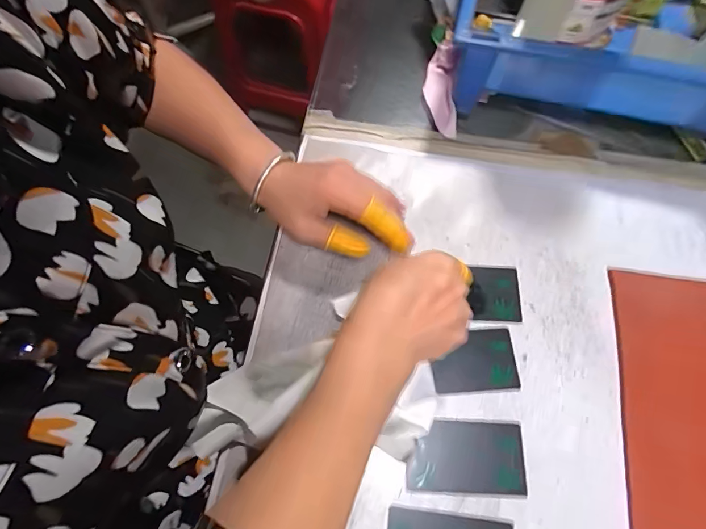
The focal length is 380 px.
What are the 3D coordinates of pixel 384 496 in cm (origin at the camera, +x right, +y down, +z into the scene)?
(2.2, 16.5, 27.4)

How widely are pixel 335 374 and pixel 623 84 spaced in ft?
1.109

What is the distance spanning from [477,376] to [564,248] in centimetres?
14.1

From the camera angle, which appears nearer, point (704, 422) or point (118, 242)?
point (118, 242)

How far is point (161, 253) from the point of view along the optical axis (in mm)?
211

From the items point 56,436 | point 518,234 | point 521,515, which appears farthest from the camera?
point 518,234

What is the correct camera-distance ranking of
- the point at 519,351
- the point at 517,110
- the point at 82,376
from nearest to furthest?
the point at 82,376
the point at 519,351
the point at 517,110

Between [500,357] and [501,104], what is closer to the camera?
[500,357]

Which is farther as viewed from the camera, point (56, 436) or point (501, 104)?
point (501, 104)

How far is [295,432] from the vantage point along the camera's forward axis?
0.215m

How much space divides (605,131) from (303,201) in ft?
1.078

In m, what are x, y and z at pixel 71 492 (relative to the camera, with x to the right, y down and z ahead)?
(-0.106, 0.086, 0.144)

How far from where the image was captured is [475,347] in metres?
0.309

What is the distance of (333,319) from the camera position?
0.319 meters

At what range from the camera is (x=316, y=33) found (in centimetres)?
95.5

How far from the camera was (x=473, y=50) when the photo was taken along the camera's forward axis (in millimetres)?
321

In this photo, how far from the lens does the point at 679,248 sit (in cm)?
34.2

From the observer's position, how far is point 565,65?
318 mm

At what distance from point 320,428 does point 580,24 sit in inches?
13.69

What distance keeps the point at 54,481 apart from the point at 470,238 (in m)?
0.314

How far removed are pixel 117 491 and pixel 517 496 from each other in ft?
0.828

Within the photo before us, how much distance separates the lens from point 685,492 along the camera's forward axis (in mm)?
286

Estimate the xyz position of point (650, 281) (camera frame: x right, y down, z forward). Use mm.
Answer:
(253, 14, 328)
